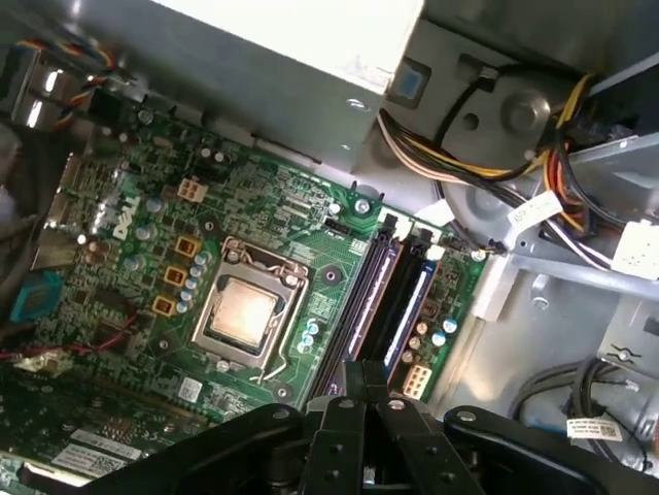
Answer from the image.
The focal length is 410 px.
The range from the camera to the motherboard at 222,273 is 232 millimetres.
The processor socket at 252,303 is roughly 50 millimetres across.
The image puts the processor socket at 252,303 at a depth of 232 millimetres.
